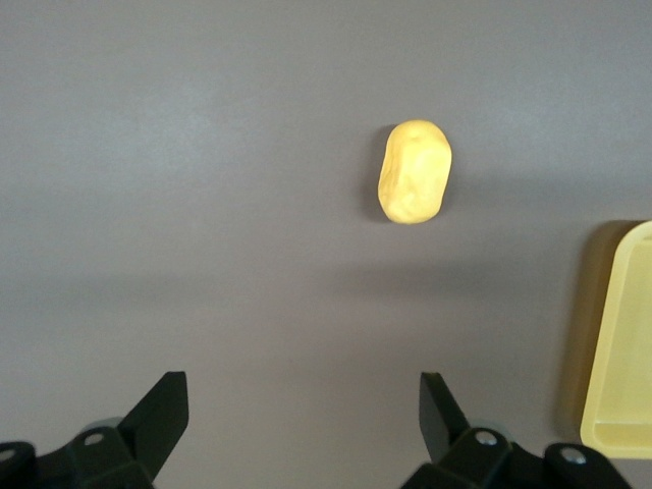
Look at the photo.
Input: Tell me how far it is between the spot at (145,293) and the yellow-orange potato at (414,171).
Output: ~302 mm
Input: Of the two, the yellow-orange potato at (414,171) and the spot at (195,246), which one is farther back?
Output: The spot at (195,246)
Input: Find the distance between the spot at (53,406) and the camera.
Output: ~446 mm
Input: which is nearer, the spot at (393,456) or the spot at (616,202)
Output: The spot at (616,202)
